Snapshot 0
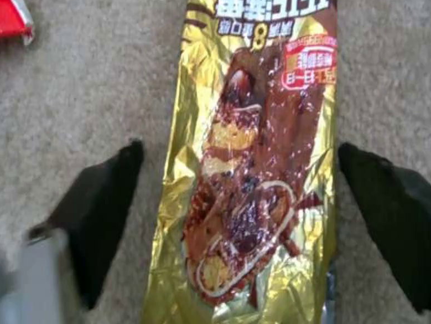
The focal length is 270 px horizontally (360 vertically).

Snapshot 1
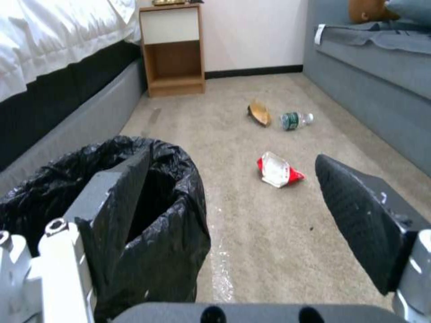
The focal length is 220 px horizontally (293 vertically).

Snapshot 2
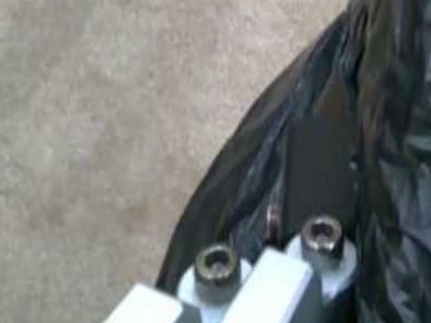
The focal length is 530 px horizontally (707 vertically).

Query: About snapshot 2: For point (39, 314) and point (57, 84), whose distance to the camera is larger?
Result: Point (57, 84) lies farther out.
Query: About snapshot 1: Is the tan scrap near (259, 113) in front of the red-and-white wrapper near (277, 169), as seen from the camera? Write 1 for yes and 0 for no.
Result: 0
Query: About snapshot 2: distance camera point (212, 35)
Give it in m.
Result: Estimated at 0.554 metres.
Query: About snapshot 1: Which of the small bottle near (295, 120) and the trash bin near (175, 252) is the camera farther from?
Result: The farther one is the small bottle.
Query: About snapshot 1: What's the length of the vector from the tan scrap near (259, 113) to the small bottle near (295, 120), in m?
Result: I'd say 0.186 metres.
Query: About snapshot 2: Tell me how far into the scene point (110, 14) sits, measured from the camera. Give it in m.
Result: Its depth is about 0.553 metres.
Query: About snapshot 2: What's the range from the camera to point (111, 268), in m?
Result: 0.427 metres from the camera.
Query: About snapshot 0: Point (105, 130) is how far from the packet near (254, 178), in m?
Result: I'd say 0.080 metres.
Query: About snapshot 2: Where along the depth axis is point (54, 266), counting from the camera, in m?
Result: The depth is 0.425 metres.
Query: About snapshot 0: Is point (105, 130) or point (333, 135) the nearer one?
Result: Point (333, 135), by the look of it.
